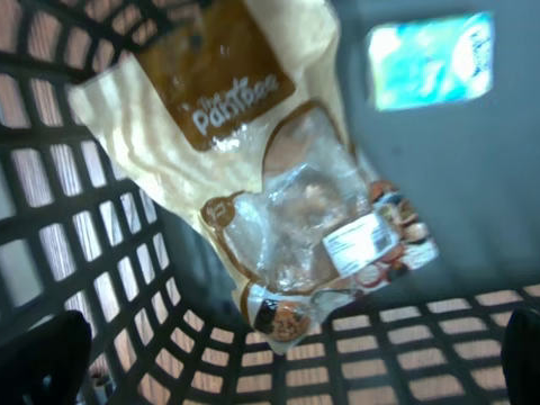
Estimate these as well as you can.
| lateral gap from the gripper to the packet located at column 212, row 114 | left by 4.2 centimetres |
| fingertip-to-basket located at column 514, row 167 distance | 25.3 centimetres |
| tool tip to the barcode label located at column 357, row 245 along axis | 14.7 centimetres |
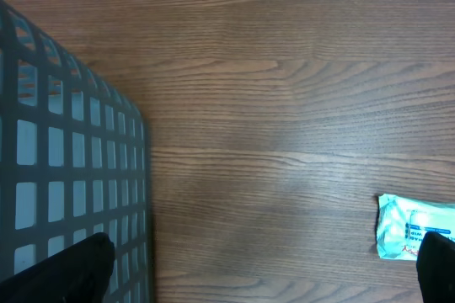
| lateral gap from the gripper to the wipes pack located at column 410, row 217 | right by 17.7 centimetres |
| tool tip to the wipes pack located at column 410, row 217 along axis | 17.8 centimetres |
